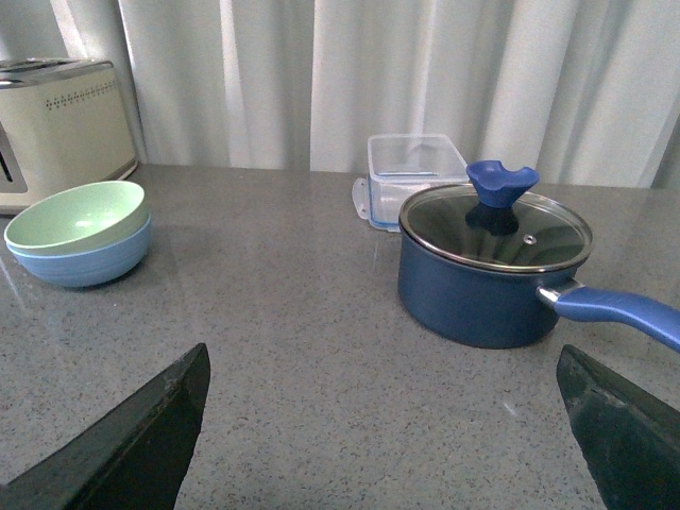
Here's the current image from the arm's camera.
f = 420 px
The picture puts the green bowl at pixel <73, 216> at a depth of 49 centimeters.
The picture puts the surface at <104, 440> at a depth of 7 centimeters.
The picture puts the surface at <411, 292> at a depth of 40 centimeters.
